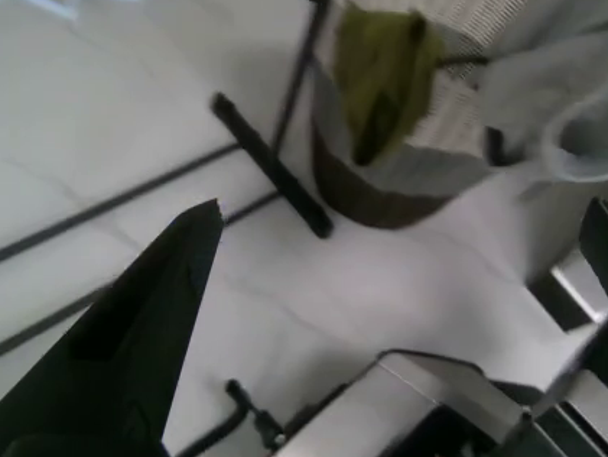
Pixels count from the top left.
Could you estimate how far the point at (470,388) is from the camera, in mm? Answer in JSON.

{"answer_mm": 673}

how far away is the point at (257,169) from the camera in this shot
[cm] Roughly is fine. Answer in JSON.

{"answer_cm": 105}

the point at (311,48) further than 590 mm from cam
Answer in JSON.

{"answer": true}

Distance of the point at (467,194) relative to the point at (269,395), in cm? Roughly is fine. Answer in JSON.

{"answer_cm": 70}

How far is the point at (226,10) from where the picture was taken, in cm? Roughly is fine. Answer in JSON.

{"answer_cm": 126}

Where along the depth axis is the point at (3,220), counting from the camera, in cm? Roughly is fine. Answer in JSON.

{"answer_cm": 89}

